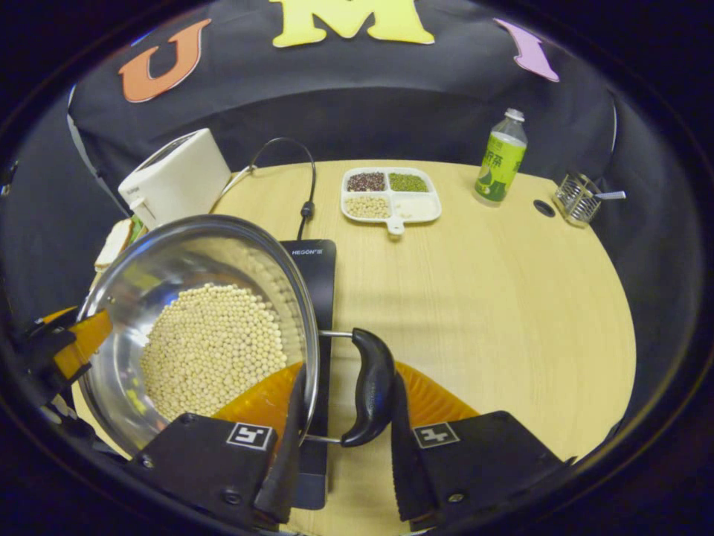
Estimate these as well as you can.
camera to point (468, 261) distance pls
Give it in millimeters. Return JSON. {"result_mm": 317}
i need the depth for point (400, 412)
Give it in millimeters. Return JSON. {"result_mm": 84}
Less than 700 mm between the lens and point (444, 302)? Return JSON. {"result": true}
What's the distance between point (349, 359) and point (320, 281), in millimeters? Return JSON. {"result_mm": 100}
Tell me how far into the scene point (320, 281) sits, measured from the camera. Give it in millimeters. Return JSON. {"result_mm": 242}
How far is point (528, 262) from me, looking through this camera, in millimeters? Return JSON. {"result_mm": 310}
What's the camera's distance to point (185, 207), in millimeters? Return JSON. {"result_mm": 313}
